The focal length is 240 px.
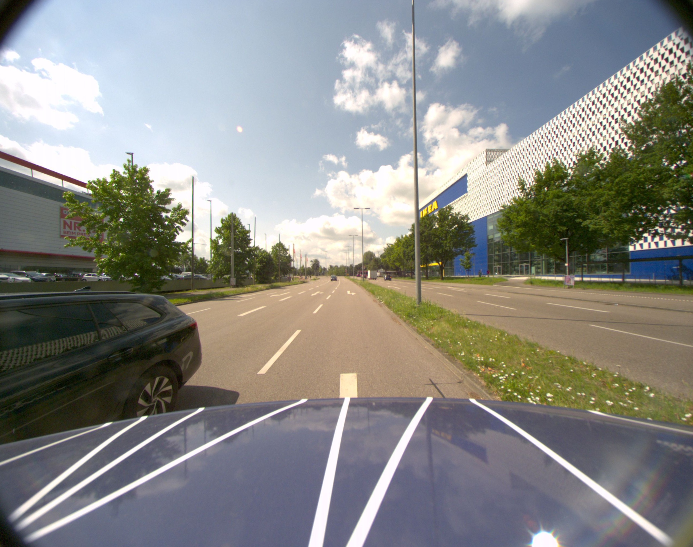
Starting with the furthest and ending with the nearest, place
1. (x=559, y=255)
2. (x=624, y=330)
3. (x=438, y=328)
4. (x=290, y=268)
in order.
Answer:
(x=290, y=268) → (x=559, y=255) → (x=624, y=330) → (x=438, y=328)

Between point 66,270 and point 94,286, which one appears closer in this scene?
point 94,286

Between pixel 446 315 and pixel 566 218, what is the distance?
24903 mm

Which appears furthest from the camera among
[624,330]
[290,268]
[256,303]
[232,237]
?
[290,268]

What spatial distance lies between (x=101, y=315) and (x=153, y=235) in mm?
20859

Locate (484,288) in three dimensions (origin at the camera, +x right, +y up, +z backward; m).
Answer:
(14.98, -1.32, -26.77)

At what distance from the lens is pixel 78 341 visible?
201 centimetres

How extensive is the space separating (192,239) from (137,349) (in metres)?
25.4

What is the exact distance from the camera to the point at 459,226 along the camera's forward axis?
46484 mm

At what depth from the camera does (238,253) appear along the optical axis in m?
34.6

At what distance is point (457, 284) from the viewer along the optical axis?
34.5m

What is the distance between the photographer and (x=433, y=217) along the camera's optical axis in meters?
49.0

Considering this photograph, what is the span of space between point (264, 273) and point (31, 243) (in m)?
59.6

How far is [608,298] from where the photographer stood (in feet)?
50.2

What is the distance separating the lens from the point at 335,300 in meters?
15.9

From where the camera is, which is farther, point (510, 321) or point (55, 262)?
point (55, 262)

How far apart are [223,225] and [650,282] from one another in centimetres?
5151

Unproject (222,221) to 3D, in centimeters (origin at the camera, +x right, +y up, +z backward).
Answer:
(-1740, 758, -3362)

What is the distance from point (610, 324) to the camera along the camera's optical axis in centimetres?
798

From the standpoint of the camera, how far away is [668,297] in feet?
48.7

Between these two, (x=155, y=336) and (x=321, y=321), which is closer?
(x=155, y=336)

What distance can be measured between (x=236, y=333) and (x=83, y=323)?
543 cm

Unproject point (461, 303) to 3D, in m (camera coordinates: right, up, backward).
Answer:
(6.07, -1.48, -13.07)
